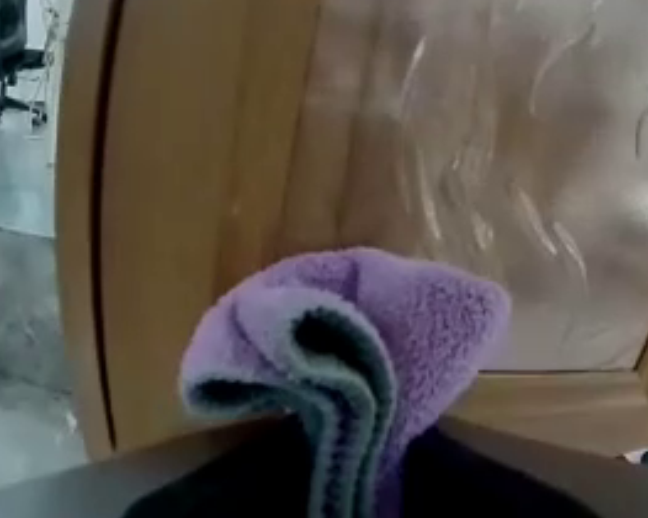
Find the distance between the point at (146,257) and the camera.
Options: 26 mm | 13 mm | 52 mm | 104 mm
104 mm
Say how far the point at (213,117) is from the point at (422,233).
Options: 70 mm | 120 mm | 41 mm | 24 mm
70 mm
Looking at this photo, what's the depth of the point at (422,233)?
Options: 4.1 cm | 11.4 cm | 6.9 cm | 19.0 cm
11.4 cm
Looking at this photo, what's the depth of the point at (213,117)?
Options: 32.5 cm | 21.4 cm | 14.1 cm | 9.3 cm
9.3 cm
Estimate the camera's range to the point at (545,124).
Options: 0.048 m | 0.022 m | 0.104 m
0.104 m
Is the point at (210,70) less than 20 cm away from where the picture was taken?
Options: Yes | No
Yes
